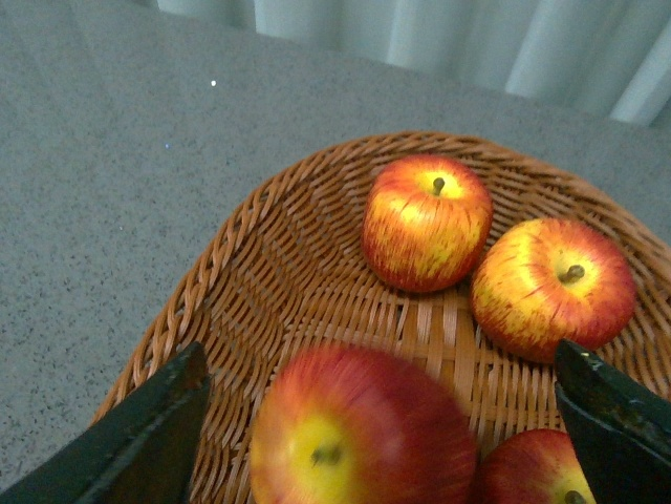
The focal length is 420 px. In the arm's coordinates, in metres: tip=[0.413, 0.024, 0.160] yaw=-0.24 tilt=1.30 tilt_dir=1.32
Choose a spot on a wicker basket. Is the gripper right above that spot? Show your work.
Wicker basket: at (283, 282)
Where the gripper would land: (355, 405)
Offset right in the image ≈ -0.030 m
Offset up in the image ≈ 0.098 m
Image right, in the arm's axes = (cos(yaw), sin(yaw)) = (cos(-0.24), sin(-0.24)) = (0.971, -0.238)
Image up, in the arm's axes = (-sin(yaw), cos(yaw)) = (0.238, 0.971)
Move = offset right * image right + offset up * image up = -0.030 * (0.971, -0.238) + 0.098 * (0.238, 0.971) = (-0.006, 0.102) m
Goal = tip + move = (0.413, 0.024) + (-0.006, 0.102) = (0.407, 0.126) m
Length of the move = sqrt((-0.006)^2 + 0.102^2) = 0.102 m
Lined up (within 0.02 m)? 0.102 >= 0.02, so no
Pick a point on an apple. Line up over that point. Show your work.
Apple: at (427, 214)
Where the gripper would land: (355, 405)
Offset right in the image ≈ 0.038 m
Offset up in the image ≈ 0.100 m
Image right, in the arm's axes = (cos(yaw), sin(yaw)) = (cos(-0.24), sin(-0.24)) = (0.971, -0.238)
Image up, in the arm's axes = (-sin(yaw), cos(yaw)) = (0.238, 0.971)
Move = offset right * image right + offset up * image up = 0.038 * (0.971, -0.238) + 0.100 * (0.238, 0.971) = (0.061, 0.088) m
Goal = tip + move = (0.413, 0.024) + (0.061, 0.088) = (0.474, 0.112) m
Length of the move = sqrt(0.061^2 + 0.088^2) = 0.107 m
Lined up already (within 0.02 m)? 0.107 >= 0.02, so no
